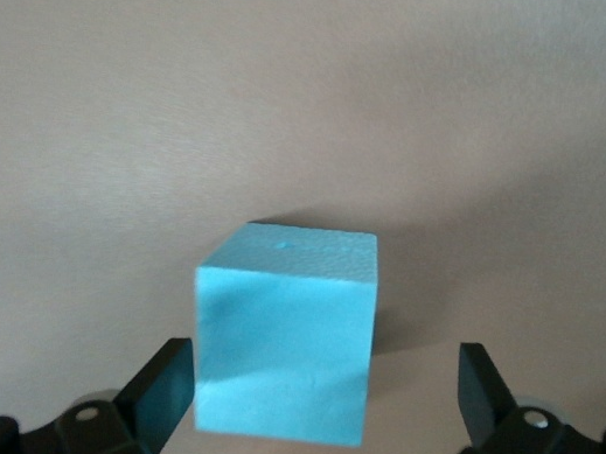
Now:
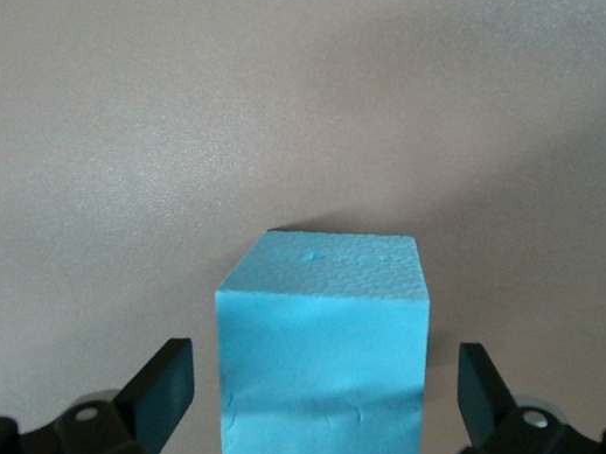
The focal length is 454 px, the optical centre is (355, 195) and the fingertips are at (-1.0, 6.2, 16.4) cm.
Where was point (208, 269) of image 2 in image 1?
[195, 255]
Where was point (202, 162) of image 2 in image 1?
[194, 160]
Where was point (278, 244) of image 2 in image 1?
[255, 234]
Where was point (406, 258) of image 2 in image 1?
[366, 251]
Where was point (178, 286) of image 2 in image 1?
[168, 269]
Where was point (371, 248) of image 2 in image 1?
[337, 241]
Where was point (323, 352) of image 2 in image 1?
[286, 324]
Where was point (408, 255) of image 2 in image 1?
[367, 248]
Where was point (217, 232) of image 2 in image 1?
[205, 223]
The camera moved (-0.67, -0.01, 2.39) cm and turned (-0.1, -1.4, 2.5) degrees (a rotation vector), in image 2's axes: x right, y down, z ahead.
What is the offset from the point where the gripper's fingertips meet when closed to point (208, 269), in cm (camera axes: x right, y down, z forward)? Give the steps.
Same point in image 1: (195, 255)
Lens distortion: small
With the camera's turn undone = (195, 255) rotated by (0.1, 1.4, -2.5) degrees = (210, 260)
Parallax in y = 260 - 269 = -9 px, too small to triangulate
Depth by eye ≈ 18.5 cm
Right of the camera = (x - centre x) * depth / focal length = (208 - 355) * 18.5 / 454 = -6.0 cm
Down from the camera = (y - centre y) * depth / focal length = (269 - 195) * 18.5 / 454 = 3.0 cm
From the fingertips = (right, down, depth) - fingertips = (-6.0, 3.0, 18.5) - (-1.0, 6.2, 16.4) = (-5.0, -3.2, 2.1) cm
Between the fingers? no
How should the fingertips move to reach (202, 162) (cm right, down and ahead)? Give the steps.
Same point in image 1: (194, 160)
Lens distortion: small
With the camera's turn undone = (194, 160) rotated by (0.1, 1.4, -2.5) degrees = (205, 166)
Parallax in y = 166 - 162 = 4 px, too small to triangulate
Depth by eye ≈ 17.6 cm
Right of the camera = (x - centre x) * depth / focal length = (202 - 355) * 17.6 / 454 = -5.9 cm
Down from the camera = (y - centre y) * depth / focal length = (162 - 195) * 17.6 / 454 = -1.3 cm
From the fingertips = (right, down, depth) - fingertips = (-5.9, -1.3, 17.6) - (-1.0, 6.2, 16.4) = (-4.9, -7.5, 1.2) cm
Between the fingers? no
